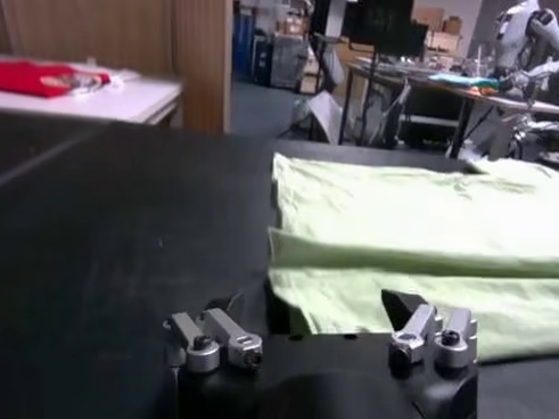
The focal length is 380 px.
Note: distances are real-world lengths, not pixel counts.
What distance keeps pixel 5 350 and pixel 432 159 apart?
0.589 metres

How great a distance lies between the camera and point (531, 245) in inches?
14.31

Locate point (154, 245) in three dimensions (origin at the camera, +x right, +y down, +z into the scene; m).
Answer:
(-0.101, 0.029, 0.308)

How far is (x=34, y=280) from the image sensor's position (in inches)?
10.07

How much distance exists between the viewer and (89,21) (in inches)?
48.65

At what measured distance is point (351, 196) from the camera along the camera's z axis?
432 mm

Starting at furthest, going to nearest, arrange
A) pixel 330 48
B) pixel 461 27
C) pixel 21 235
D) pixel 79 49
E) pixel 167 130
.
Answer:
pixel 461 27 > pixel 330 48 > pixel 79 49 > pixel 167 130 > pixel 21 235

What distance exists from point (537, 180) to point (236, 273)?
1.708 feet

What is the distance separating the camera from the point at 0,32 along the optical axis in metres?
1.191

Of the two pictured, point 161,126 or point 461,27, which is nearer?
point 161,126

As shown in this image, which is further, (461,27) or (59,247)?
(461,27)

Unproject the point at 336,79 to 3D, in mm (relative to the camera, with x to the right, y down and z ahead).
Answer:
(576, -1309, 3733)

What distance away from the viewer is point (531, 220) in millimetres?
425

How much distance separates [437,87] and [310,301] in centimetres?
196.4

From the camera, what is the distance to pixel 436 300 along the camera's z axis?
10.67 inches

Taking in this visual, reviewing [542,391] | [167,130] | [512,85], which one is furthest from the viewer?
[512,85]

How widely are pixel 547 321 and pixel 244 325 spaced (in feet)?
0.720

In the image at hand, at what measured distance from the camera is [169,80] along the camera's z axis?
42.12 inches

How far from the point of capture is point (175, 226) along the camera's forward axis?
1.113 feet

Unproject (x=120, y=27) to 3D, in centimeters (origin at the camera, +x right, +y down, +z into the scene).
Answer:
(-52.8, -60.2, 126.5)

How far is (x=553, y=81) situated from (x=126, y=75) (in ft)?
8.648

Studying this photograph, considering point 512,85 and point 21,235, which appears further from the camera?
point 512,85
